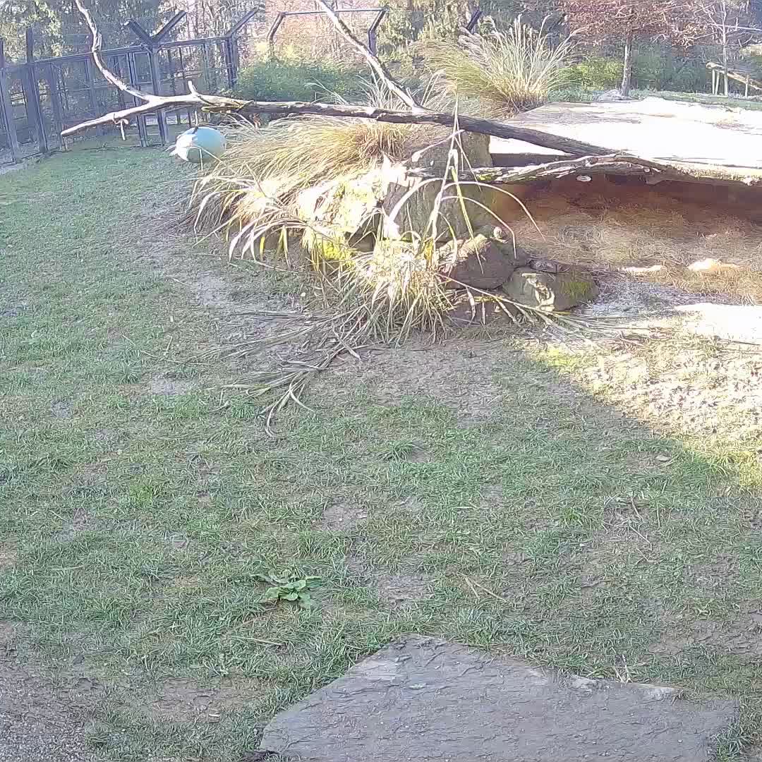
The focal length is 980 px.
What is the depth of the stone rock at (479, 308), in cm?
590.2
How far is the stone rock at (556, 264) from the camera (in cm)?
606.6
